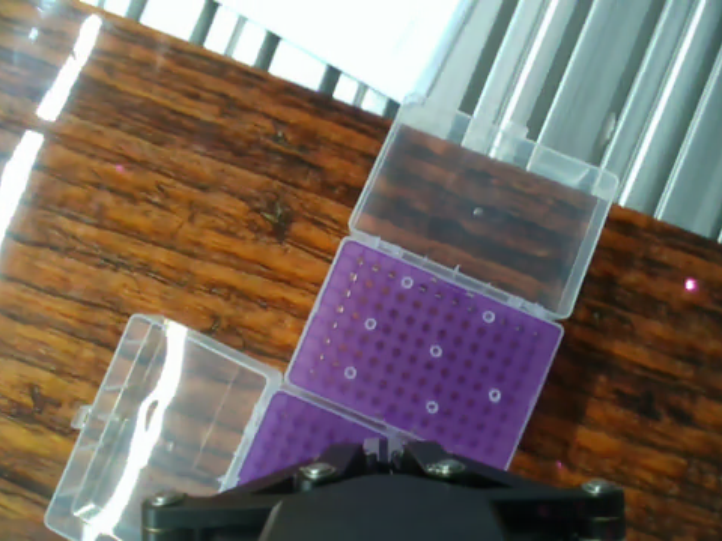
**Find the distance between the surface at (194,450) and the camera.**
Somewhere near 39.3cm.

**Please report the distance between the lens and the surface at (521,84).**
That's 38.7cm.

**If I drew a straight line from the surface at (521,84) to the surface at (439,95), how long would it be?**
Straight line: 4.7cm.

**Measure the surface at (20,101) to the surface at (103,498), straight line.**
About 23.1cm apart.

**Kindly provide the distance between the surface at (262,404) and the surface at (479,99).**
Somewhere around 20.8cm.

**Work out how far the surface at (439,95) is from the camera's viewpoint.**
About 38.9cm from the camera.

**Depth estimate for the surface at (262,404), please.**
Depth: 35.5cm.

